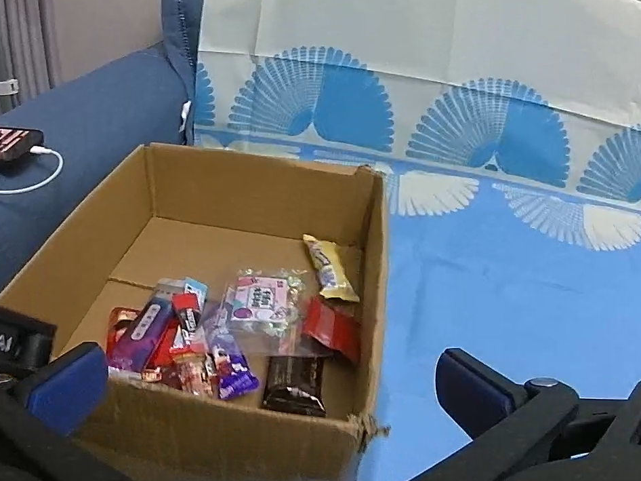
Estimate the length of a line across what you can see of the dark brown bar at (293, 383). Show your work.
Real size ≈ 4.5 cm
Edges: (265, 380), (321, 387)
Size in pixels = √((321 − 265)² + (387 − 380)²) = 56 px
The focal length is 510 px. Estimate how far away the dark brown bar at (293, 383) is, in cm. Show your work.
Distance from the camera = focal length × real size ÷ size in pixels = 510 × 4.5 ÷ 56 = 41.0 cm
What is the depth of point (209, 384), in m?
0.397
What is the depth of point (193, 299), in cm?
47.7
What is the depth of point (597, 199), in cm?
72.0
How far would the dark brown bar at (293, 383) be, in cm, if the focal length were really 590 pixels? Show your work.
Distance from the camera = focal length × real size ÷ size in pixels = 590 × 4.5 ÷ 56 = 47.4 cm
